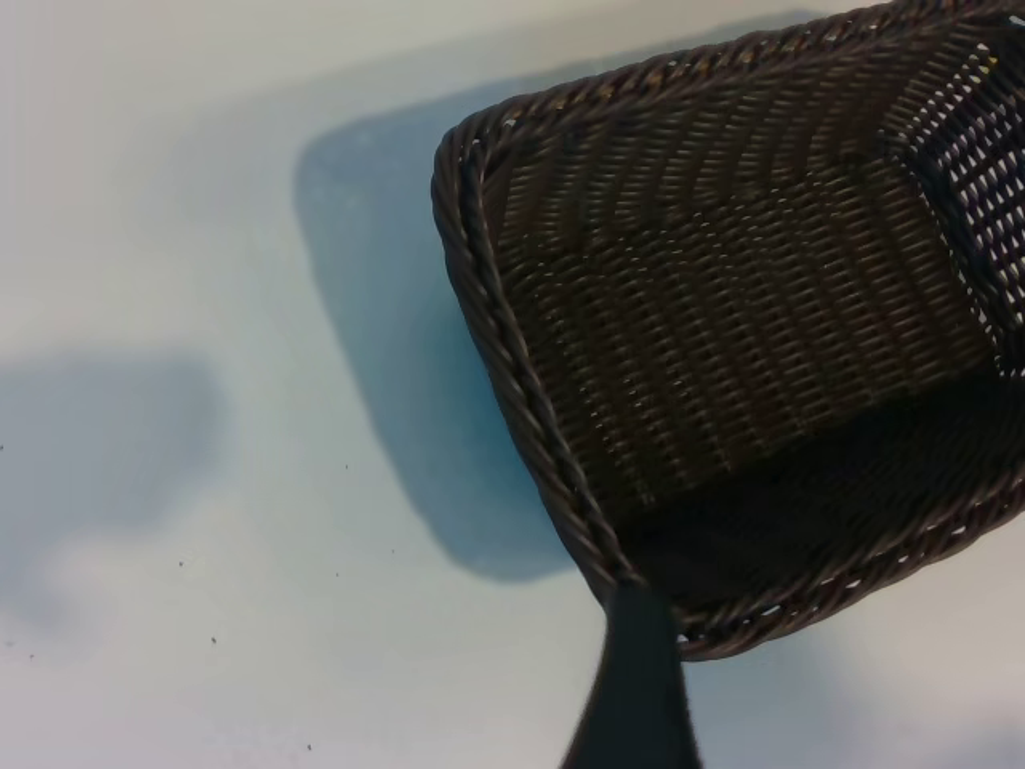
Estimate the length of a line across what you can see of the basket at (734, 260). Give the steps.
Physical size ≈ 21.4 cm
Edges: (714, 47), (849, 605)
Size in the image = √((849 − 714)² + (605 − 47)²) = 574 px
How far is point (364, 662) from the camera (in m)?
0.32
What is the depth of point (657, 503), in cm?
36.2
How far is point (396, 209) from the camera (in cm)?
37.6
